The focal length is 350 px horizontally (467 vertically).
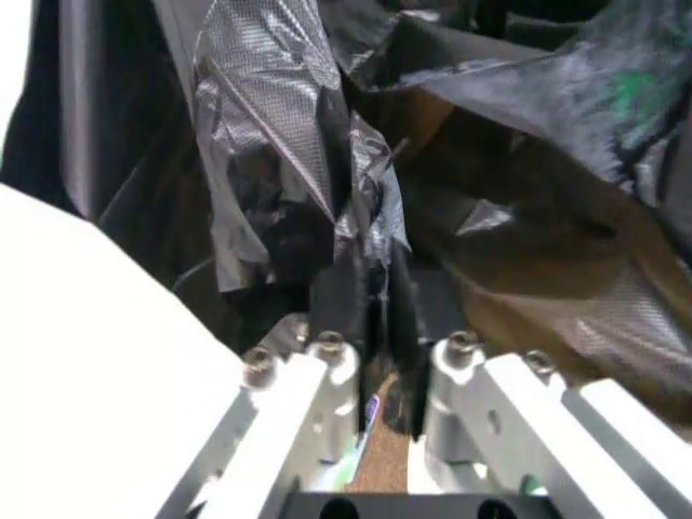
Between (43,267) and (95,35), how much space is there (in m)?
0.118

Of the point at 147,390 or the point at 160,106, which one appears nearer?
the point at 160,106

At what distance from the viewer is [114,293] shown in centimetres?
26.3

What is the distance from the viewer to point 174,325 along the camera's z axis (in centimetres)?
30.9

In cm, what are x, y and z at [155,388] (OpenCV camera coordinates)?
(-17.1, 8.5, 31.1)

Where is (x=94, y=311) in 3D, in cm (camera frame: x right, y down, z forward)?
(-18.5, 2.8, 25.5)

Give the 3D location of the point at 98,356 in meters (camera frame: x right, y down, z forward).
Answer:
(-0.189, 0.054, 0.265)

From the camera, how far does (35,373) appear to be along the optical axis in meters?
0.236

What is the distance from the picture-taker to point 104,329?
263mm

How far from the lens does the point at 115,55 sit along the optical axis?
0.201m

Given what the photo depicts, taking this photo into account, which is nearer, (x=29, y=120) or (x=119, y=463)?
(x=29, y=120)

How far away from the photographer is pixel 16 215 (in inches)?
8.20

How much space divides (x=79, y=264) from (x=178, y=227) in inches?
2.66

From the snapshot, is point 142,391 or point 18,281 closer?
point 18,281

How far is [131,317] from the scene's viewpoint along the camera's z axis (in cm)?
27.7

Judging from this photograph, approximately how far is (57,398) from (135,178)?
0.454ft

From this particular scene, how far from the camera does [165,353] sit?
1.016ft

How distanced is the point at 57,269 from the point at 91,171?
67mm

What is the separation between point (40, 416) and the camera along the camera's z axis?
245mm
